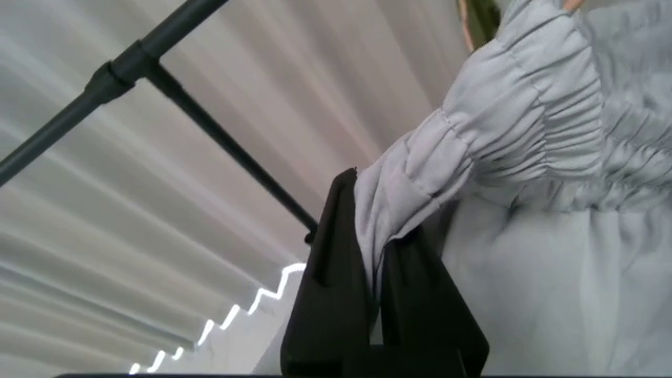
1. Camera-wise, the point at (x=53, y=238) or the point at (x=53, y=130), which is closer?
the point at (x=53, y=130)
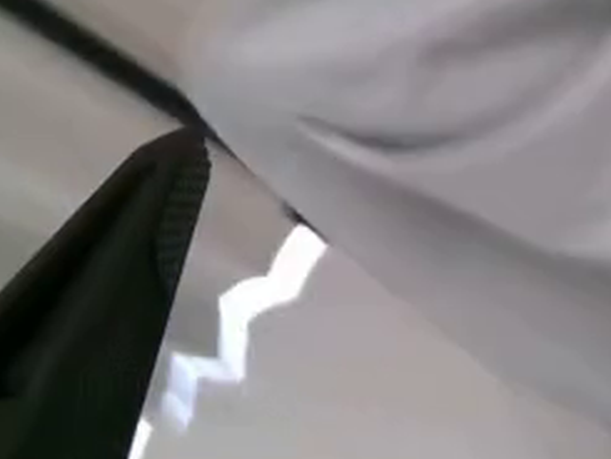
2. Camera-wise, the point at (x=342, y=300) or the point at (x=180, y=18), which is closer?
the point at (x=180, y=18)
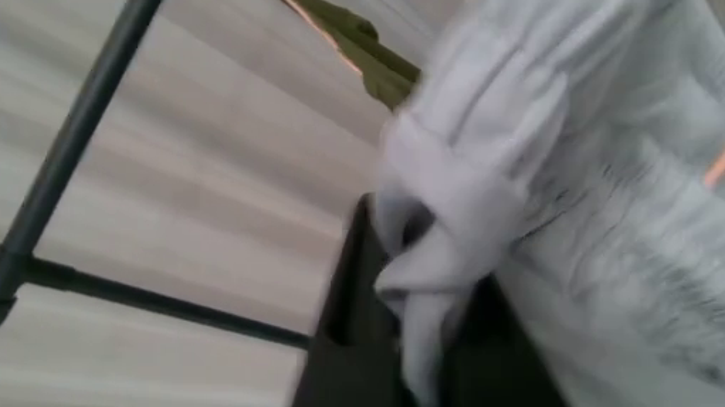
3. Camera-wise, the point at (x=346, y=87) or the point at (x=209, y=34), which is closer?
the point at (x=209, y=34)
